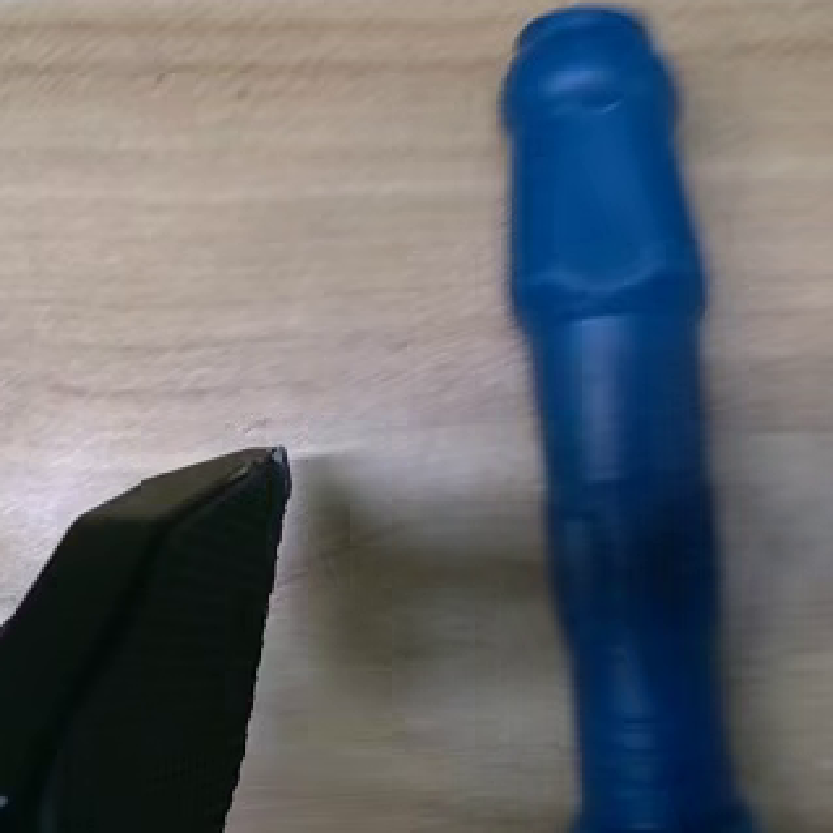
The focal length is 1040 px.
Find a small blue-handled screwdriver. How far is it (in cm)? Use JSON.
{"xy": [617, 539], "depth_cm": 9.9}
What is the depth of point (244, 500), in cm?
8.9
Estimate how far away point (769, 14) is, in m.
0.122
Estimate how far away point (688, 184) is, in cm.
11.9
